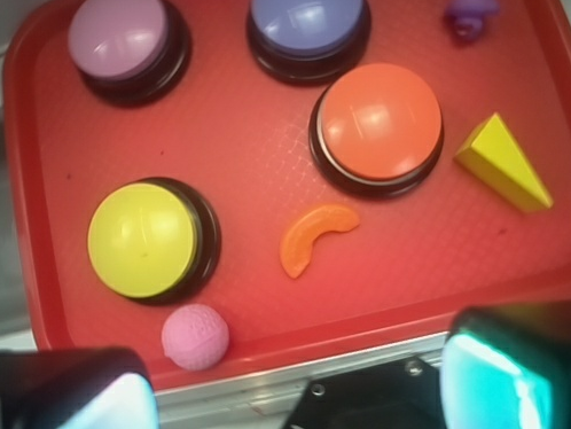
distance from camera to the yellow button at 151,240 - 9in
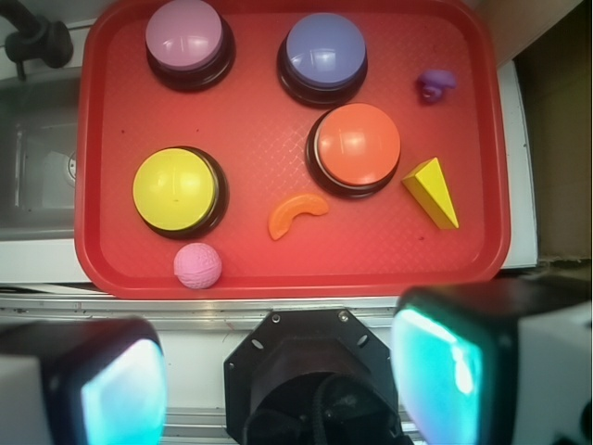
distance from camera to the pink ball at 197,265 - 10in
